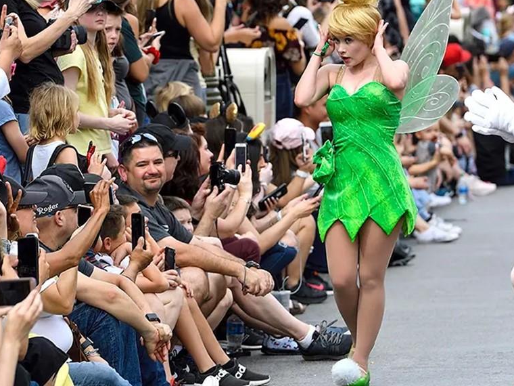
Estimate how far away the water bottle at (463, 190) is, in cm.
2831.6
